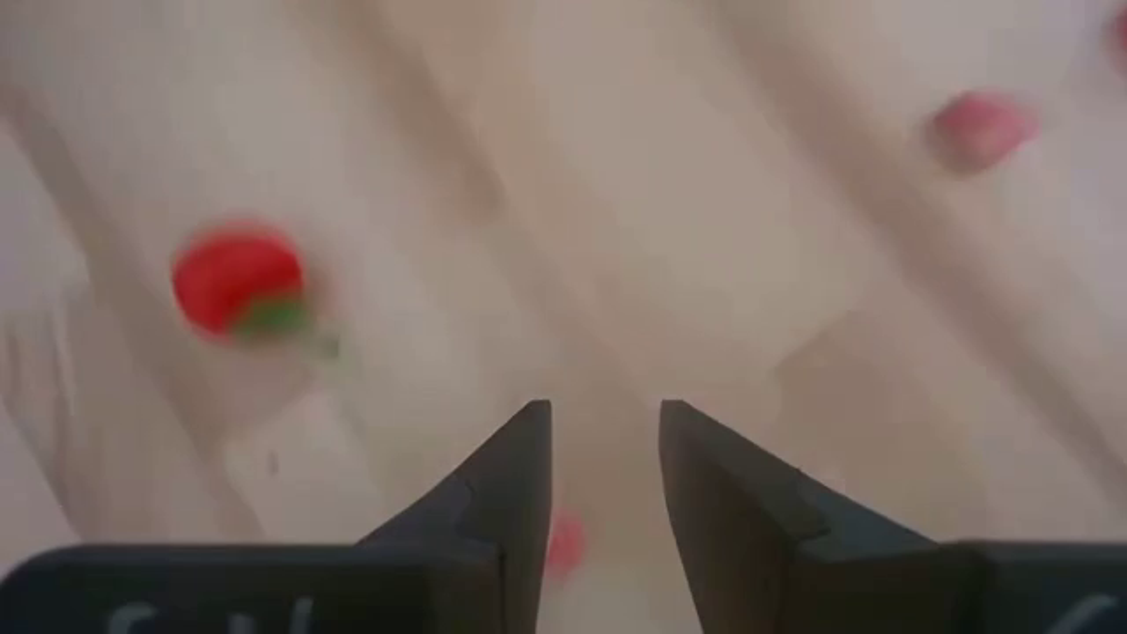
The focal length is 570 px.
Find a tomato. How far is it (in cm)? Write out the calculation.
Pixel: (236, 272)
Edge pixels: (238, 226), (238, 331)
Apparent size = 331 - 226 = 105 px
True size ~ 3.6 cm
Depth = focal length * true size / apparent size = 570 * 3.6 / 105 = 19.5 cm
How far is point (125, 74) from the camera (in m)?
0.21
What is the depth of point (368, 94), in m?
0.22
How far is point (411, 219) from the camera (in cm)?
21.0
